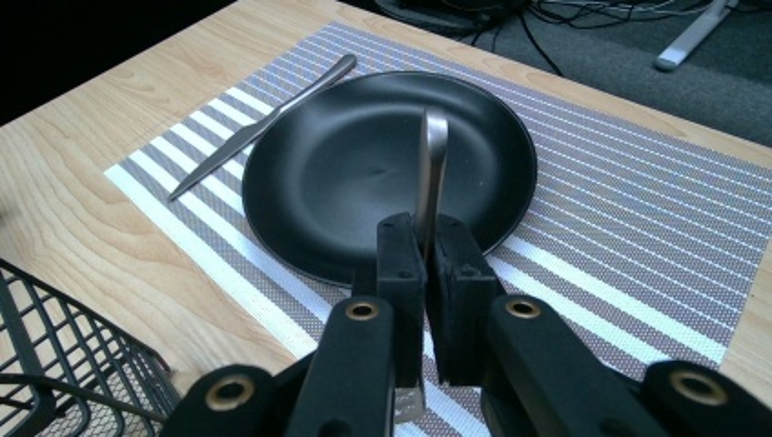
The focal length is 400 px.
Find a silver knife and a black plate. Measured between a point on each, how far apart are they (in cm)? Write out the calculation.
Silver knife: at (239, 141), depth ~ 35.3 cm
Black plate: at (330, 172), depth ~ 31.1 cm
Gap across the image ~ 9.3 cm
Depth gap = 35.3 - 31.1 = 4.2 cm
Straight-line distance = sqrt(gap across the image**2 + depth gap**2) = sqrt(9.3**2 + 4.2**2) = 10.2 cm
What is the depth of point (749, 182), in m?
0.271
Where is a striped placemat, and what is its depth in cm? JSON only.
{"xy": [636, 243], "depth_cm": 25.4}
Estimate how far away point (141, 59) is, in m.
0.467
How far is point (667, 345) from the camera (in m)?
0.216
